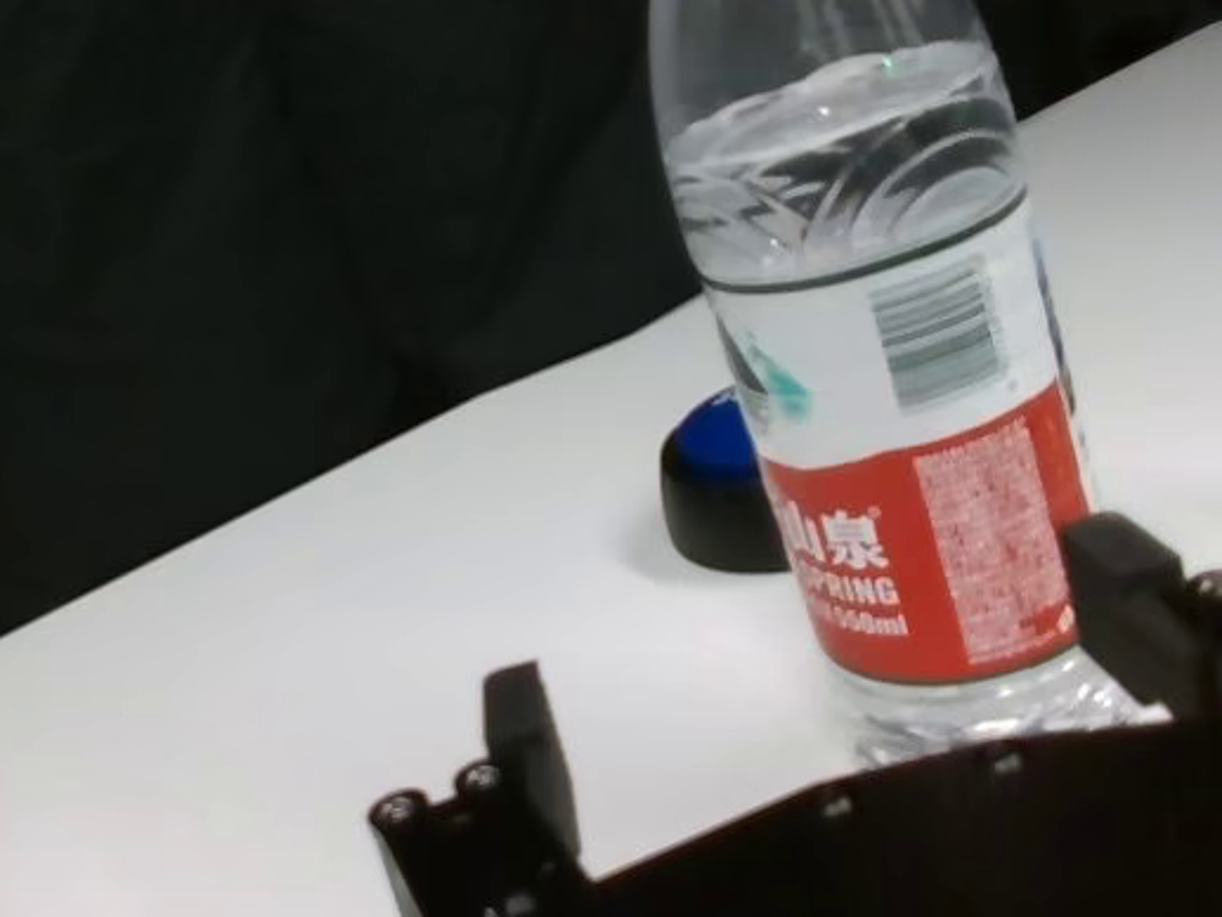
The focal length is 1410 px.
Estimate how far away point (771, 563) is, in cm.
42.0
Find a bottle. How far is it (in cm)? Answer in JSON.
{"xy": [835, 119], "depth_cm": 25.0}
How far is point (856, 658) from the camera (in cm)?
29.9
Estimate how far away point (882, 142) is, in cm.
24.9
